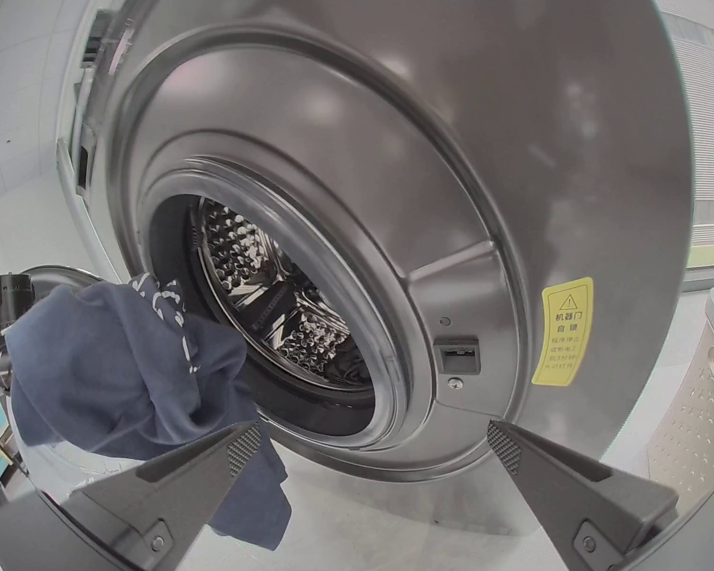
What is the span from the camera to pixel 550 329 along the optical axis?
7.7cm

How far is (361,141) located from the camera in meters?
0.082

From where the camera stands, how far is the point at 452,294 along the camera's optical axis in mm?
98

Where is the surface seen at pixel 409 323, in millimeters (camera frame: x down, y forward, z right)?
(18, 118, 26)

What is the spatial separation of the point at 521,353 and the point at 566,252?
48 mm

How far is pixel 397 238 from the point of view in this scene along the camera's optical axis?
9.8 centimetres

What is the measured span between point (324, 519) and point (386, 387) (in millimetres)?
514

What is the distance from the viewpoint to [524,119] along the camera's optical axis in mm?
53

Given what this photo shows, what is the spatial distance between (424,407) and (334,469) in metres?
0.250

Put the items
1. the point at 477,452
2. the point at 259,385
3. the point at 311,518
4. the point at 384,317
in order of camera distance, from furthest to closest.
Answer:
the point at 311,518, the point at 259,385, the point at 477,452, the point at 384,317

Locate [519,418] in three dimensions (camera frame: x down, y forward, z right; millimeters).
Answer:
(73, 107, 89)

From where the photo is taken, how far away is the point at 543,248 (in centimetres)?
6.7

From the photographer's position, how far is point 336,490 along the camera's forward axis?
0.446m

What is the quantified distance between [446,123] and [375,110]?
0.080 feet

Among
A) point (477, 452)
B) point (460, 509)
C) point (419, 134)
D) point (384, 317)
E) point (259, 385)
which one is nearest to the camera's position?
point (419, 134)

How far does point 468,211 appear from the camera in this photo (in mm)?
77

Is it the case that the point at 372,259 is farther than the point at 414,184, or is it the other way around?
the point at 372,259

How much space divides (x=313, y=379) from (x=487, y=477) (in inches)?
10.45

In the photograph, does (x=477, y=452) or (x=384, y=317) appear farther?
(x=477, y=452)

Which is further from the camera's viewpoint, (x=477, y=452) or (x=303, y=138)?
(x=477, y=452)

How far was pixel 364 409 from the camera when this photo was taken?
261 millimetres

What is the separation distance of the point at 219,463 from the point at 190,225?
0.888 feet

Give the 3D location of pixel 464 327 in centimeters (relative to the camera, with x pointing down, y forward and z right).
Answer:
(1.8, 10.2, 4.8)
